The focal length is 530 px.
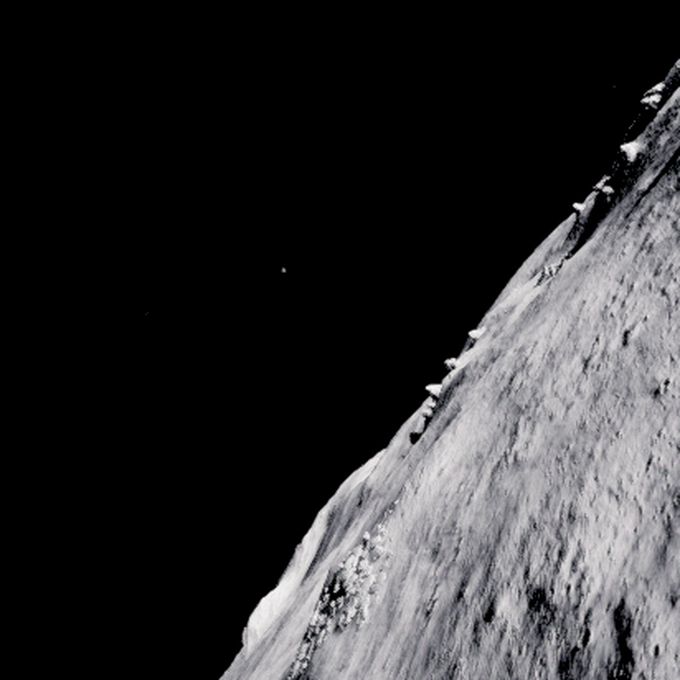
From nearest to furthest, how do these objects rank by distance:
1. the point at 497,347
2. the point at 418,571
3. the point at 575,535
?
the point at 575,535 < the point at 418,571 < the point at 497,347

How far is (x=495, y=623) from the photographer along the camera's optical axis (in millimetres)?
19813

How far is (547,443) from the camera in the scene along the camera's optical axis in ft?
89.6

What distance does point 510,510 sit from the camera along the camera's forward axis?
2575 centimetres

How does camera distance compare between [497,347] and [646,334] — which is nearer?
[646,334]

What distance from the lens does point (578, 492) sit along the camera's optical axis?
20911 mm

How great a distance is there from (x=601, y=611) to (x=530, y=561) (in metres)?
5.98

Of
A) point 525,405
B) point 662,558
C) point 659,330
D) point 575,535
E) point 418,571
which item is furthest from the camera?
point 525,405

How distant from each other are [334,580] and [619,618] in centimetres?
3710

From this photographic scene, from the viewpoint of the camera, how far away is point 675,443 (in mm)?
17274

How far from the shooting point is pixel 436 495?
37.7 metres

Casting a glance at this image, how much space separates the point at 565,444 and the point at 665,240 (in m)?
15.8

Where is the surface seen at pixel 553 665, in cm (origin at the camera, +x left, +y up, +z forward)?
(-661, -1003, 1497)

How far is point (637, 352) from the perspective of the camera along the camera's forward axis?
24.8 metres

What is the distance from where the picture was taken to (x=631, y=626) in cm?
1309

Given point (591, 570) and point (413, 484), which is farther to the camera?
point (413, 484)

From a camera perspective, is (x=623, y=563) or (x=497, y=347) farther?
(x=497, y=347)

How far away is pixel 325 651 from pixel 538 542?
2460cm

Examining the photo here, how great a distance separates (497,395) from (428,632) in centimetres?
2238

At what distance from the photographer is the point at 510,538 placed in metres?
23.6

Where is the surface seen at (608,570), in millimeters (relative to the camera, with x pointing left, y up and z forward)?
(-8708, -7450, 15878)

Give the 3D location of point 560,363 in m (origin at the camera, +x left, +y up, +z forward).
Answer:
(-14.80, -1.70, 34.12)

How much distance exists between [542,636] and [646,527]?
5047mm
